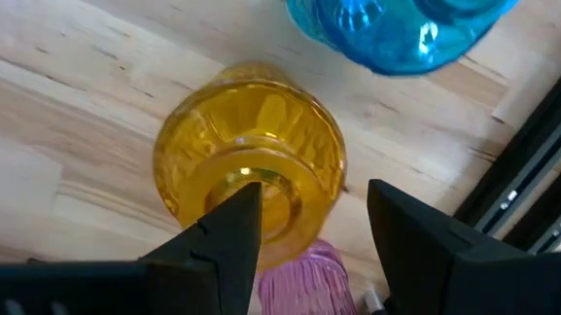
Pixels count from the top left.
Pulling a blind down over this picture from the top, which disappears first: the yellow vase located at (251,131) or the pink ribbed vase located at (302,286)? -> the yellow vase
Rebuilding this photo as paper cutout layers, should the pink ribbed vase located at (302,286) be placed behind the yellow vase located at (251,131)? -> yes
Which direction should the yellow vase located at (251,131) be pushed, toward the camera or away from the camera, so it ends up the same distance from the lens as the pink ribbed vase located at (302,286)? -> away from the camera
